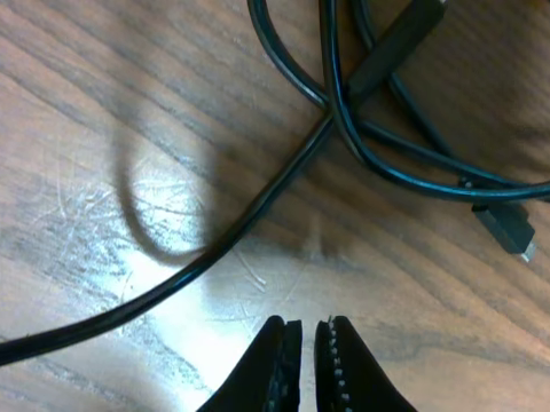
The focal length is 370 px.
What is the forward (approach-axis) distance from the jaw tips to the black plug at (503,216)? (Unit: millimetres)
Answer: ~34 millimetres
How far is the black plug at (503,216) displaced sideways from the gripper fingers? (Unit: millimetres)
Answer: right by 63 millimetres
